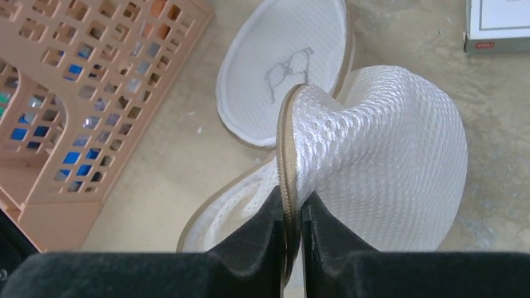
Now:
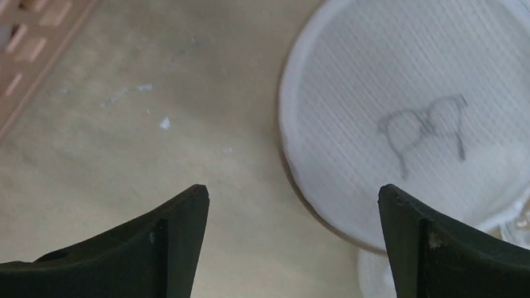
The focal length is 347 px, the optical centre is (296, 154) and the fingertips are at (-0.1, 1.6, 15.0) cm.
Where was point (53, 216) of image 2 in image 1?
[149, 189]
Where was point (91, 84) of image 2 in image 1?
[170, 116]
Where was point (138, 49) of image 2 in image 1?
[189, 96]
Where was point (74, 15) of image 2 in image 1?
[165, 83]
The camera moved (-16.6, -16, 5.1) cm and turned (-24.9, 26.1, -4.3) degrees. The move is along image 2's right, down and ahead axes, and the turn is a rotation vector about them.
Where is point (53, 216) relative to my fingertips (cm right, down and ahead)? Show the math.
Match in image 1: (149, 189)
Lens distortion: small
With the camera's turn undone = (149, 189) rotated by (24.9, -26.1, 4.3) degrees = (-128, -14)
Disparity in y = -14 - 216 = -230 px
Pixels from centre = -14 - 154 = -168 px
Depth = (focal length · move down - pixels from centre · move ahead) / disparity = (347 · (-16) - (-168) · 5.1) / (-230) = (-5552 - (-856.8)) / (-230) = -4695.2 / (-230) = 20.4 cm
Right of the camera ≈ -14.5 cm
Down from the camera ≈ 3.7 cm
Offset = (right, down, depth) - fingertips = (-14.5, 3.7, 20.4) - (-0.1, 1.6, 15.0) = (-14.4, 2.1, 5.4) cm
Is that point where the fingertips would close? no
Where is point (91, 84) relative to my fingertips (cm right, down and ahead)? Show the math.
Match in image 1: (170, 116)
Lens distortion: small
With the camera's turn undone = (170, 116) rotated by (24.9, -26.1, 4.3) degrees = (-115, -140)
Disparity in y = -140 - 84 = -224 px
Pixels from centre = -140 - 154 = -294 px
Depth = (focal length · move down - pixels from centre · move ahead) / disparity = (347 · (-16) - (-294) · 5.1) / (-224) = (-5552 - (-1499.4)) / (-224) = -4052.6 / (-224) = 18.1 cm
Right of the camera = (x - centre x) · depth / focal length = (91 - 296) · 18.1 / 347 = -10.7 cm
Down from the camera = (y - centre y) · depth / focal length = (84 - 154) · 18.1 / 347 = -3.7 cm
Offset = (right, down, depth) - fingertips = (-10.7, -3.7, 18.1) - (-0.1, 1.6, 15.0) = (-10.6, -5.3, 3.1) cm
Is that point where the fingertips would close? no
